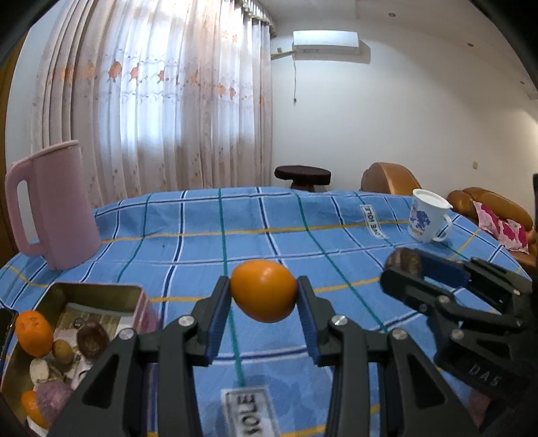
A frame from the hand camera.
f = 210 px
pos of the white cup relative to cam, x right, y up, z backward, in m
(0.344, 0.028, -0.323)

